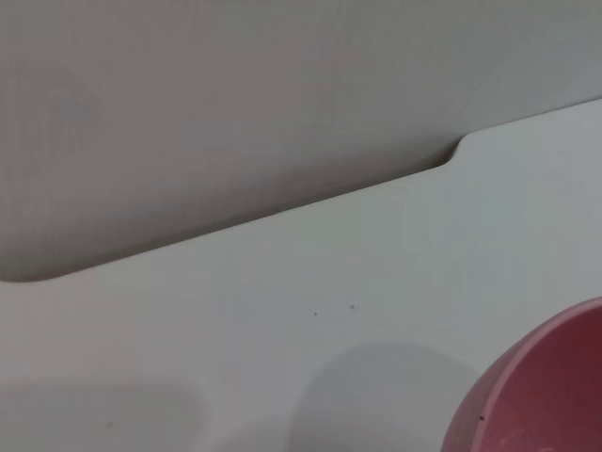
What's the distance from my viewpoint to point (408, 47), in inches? 14.1 inches.
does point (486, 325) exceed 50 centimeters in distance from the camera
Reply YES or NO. NO.
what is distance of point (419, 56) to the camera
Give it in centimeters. 37.0 centimeters.
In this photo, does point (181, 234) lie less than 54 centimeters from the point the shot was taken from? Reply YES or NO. YES.
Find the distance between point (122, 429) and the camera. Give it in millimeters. 265 millimeters.
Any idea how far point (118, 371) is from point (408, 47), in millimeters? 253 millimeters.
